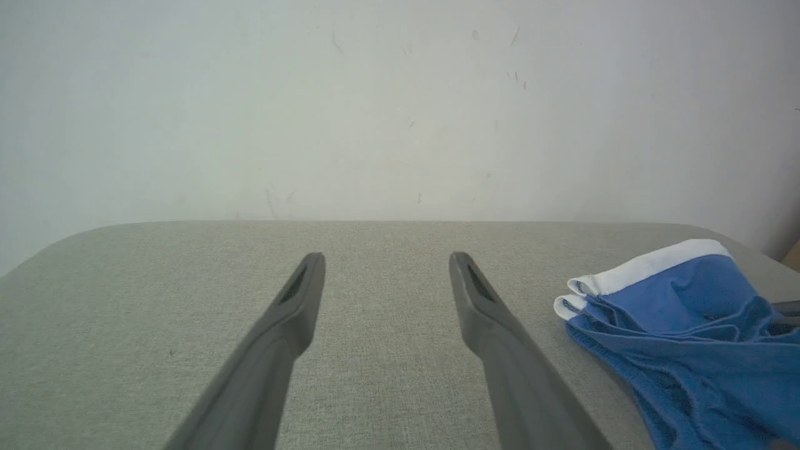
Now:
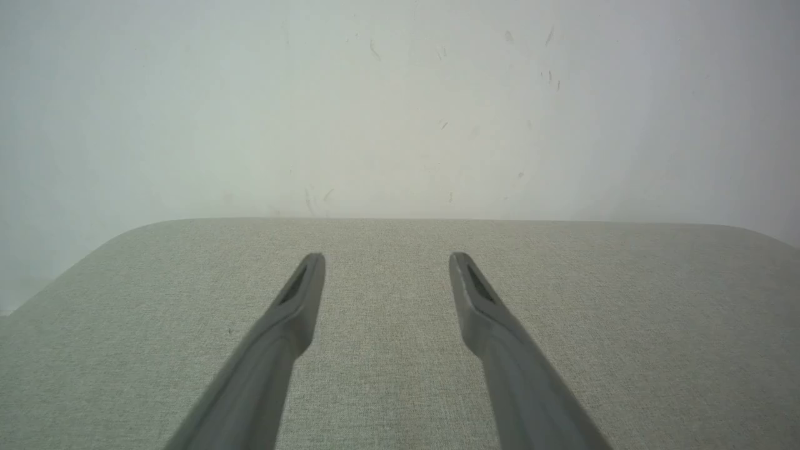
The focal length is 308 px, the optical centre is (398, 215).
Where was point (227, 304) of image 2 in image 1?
[170, 321]
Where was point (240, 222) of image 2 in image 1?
[192, 227]
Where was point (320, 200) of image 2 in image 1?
[282, 202]
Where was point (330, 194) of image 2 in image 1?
[293, 195]
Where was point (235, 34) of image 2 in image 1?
[184, 23]
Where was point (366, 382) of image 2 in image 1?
[321, 407]
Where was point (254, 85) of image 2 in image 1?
[207, 78]
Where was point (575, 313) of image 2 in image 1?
[541, 319]
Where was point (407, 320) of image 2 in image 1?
[368, 333]
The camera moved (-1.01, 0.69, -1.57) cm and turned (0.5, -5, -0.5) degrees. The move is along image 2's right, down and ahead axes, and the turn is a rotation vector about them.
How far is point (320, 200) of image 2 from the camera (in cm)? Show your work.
Match in image 1: (282, 202)
Lens distortion: small
Corrected for the turn = (282, 202) rotated by (-0.5, 5, 0.5) degrees = (312, 204)
Parallax in x = 312 - 320 = -8 px, too small to triangulate
Depth by eye ≈ 56.9 cm
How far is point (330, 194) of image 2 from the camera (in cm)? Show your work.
Match in image 1: (293, 195)
Lens distortion: small
Corrected for the turn = (293, 195) rotated by (-0.5, 5, 0.5) degrees = (322, 197)
Parallax in x = 322 - 330 = -8 px, too small to triangulate
Depth by eye ≈ 56.5 cm
